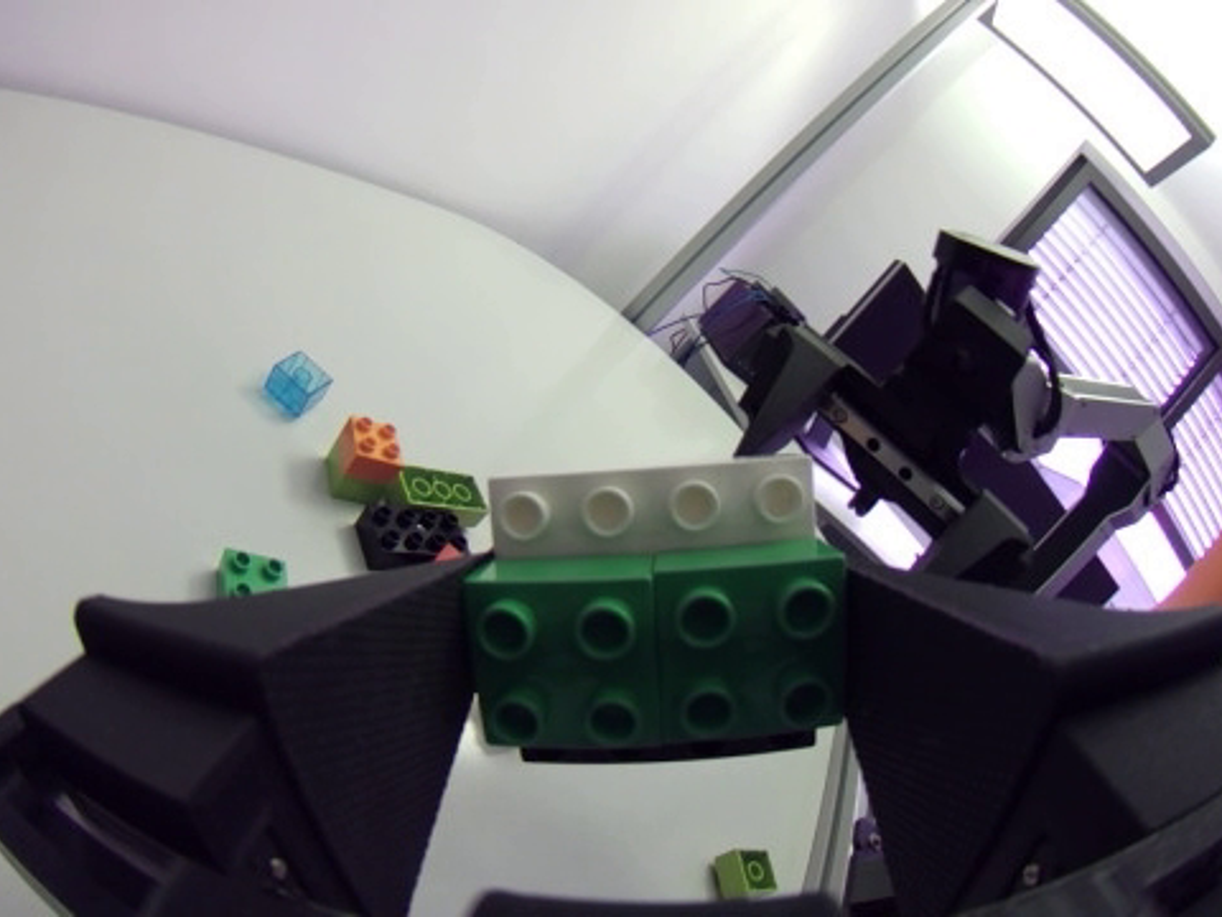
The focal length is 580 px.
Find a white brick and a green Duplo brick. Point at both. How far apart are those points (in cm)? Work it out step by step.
White brick: at (655, 508), depth ≈ 11.3 cm
Green Duplo brick: at (642, 661), depth ≈ 9.5 cm
Offset across the image ≈ 2.5 cm
Depth offset = 11.3 - 9.5 = 1.8 cm
Distance = √(offset across the image² + depth offset²) = √(2.5² + 1.8²) = 3.1 cm
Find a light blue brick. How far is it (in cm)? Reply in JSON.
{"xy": [299, 380], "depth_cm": 30.8}
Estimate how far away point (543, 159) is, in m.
0.924
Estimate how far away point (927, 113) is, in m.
2.015
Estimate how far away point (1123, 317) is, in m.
1.985
